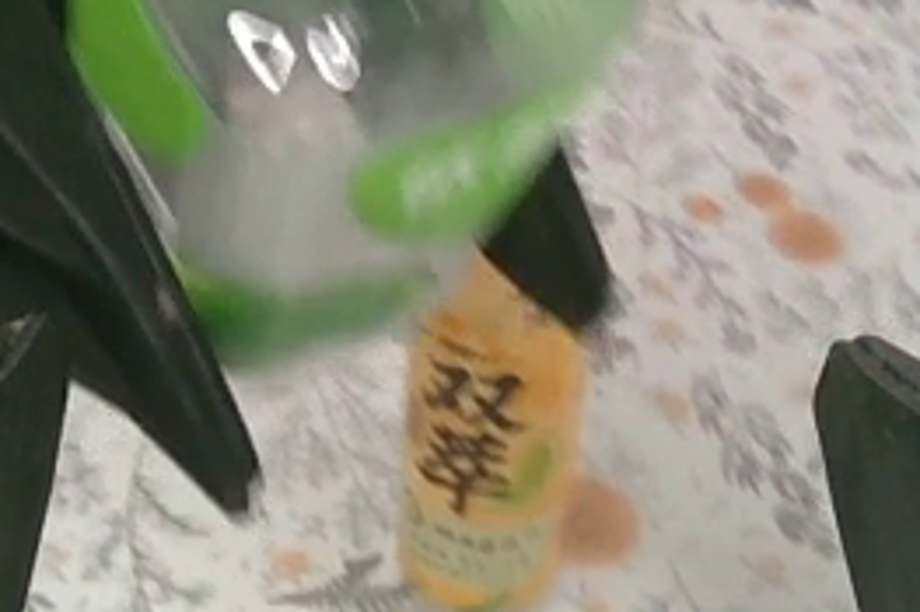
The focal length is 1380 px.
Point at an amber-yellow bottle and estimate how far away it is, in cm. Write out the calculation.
Position in the image: (487, 452)
Edges: (403, 432), (578, 443)
Size in pixels = √((578 - 403)² + (443 - 432)²) = 175 px
True size ≈ 6.0 cm
Distance from the camera = focal length · true size / size in pixels = 1380 · 6.0 / 175 = 47.3 cm
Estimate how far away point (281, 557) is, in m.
0.550
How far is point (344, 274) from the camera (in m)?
0.171
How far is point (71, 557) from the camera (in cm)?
54.5
